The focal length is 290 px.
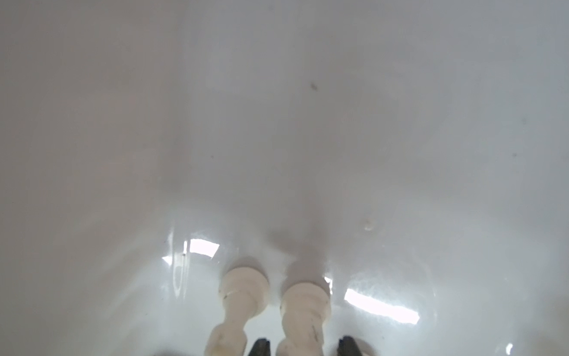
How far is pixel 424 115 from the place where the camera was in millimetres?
82

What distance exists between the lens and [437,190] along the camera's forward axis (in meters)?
0.09

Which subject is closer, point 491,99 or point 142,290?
point 491,99

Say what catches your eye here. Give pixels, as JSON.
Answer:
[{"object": "tray", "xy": [80, 210]}]

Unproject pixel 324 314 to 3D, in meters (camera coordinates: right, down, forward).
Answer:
(0.014, 0.045, 0.099)

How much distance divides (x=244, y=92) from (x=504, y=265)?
10.0 centimetres

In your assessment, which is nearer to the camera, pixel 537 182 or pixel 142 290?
pixel 537 182

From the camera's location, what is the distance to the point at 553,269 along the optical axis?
0.09 metres

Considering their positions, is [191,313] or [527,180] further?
[191,313]

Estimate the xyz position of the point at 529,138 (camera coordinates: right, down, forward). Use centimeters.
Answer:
(7.2, -1.1, 8.0)

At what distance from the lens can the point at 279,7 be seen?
0.254 feet

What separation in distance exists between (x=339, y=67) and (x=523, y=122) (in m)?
0.06

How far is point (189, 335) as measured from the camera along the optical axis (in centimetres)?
11.5

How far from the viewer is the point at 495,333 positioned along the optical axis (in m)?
0.10

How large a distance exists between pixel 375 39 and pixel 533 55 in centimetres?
4.3

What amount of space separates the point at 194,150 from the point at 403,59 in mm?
65

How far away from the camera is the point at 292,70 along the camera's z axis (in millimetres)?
82

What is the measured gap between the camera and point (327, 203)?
0.09 metres
